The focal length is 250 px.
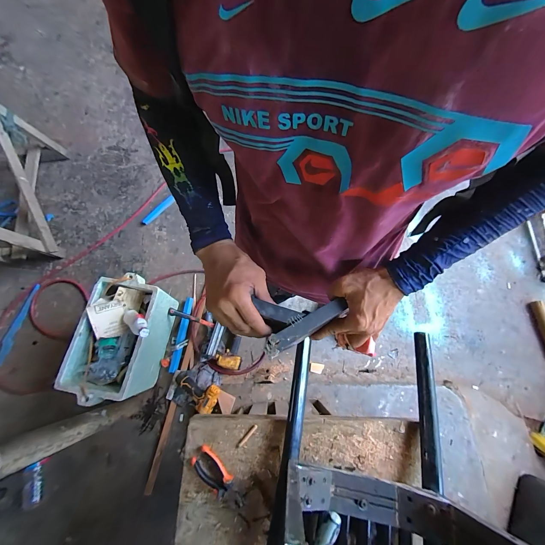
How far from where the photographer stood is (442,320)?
1328 millimetres

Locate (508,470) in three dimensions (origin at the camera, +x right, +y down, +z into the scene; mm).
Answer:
(1004, 840, 1060)

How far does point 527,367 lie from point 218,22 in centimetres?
189.6

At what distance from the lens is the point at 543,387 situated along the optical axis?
4.193 ft

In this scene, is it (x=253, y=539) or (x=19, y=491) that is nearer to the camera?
(x=253, y=539)

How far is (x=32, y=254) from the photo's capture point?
1.256m

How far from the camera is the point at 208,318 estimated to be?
1185 millimetres

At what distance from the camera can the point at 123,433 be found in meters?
1.059

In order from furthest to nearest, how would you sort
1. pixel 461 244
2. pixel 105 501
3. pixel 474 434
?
1. pixel 474 434
2. pixel 105 501
3. pixel 461 244

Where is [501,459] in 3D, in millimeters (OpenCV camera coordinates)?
(983, 805, 1074)

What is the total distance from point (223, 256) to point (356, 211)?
18.7 cm

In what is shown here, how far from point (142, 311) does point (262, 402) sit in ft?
2.039

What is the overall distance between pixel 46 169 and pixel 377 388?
2037mm

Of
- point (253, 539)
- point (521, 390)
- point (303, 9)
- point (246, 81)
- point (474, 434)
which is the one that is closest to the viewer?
point (303, 9)

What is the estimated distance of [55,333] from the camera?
3.866ft

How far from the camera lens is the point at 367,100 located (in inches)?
6.54

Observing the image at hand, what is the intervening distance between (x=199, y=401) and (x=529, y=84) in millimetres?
1187

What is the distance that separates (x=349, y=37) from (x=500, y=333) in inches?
69.51

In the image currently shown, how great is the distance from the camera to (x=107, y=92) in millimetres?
1516

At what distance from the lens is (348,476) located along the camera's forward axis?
21.31 inches

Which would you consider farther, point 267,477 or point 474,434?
point 474,434

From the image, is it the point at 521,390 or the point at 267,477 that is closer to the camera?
the point at 267,477

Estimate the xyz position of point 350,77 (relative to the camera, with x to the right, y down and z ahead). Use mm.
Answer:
(49, -123, 158)
